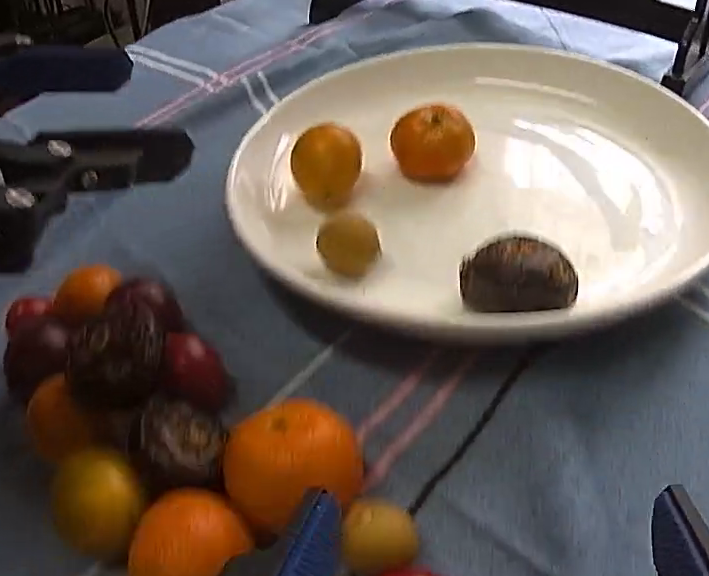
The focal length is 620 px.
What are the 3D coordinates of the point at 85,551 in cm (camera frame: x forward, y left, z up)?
(18.0, 9.5, -8.3)

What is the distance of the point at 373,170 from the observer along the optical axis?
333 mm

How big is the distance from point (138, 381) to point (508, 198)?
0.198 metres

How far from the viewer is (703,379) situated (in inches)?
8.32

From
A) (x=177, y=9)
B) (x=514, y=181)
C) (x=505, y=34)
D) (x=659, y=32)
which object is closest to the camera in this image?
(x=514, y=181)

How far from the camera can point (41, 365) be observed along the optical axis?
23.0 cm

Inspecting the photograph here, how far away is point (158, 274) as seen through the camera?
303mm

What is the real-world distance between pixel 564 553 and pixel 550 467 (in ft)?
0.105

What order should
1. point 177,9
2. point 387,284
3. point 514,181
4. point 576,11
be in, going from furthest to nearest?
1. point 177,9
2. point 576,11
3. point 514,181
4. point 387,284

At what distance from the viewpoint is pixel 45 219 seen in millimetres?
141

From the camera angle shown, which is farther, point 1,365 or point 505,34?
point 505,34

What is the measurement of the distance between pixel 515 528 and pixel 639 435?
2.34 inches

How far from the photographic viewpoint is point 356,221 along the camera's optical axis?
26.9cm

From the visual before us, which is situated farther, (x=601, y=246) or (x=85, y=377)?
(x=601, y=246)

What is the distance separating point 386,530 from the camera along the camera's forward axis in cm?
17.0

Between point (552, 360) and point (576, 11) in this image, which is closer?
point (552, 360)

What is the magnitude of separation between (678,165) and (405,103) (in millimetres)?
172

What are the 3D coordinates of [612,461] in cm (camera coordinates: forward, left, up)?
(19.3, -8.8, -6.0)

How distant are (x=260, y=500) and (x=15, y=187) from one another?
0.369 ft

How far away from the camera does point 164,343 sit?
0.213 m

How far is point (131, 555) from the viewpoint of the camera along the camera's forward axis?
0.533 feet

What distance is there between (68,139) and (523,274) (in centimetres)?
16.4

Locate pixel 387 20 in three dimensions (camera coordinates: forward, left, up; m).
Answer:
(0.515, -0.019, 0.238)
